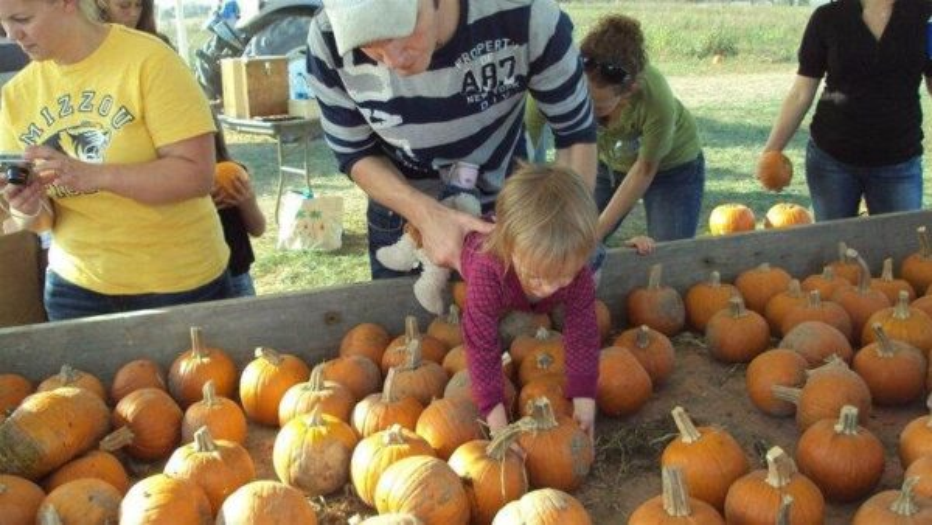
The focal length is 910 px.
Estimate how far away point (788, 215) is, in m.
4.84
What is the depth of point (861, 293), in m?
3.21
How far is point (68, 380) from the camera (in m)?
2.70
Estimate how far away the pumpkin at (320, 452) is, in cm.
234.0
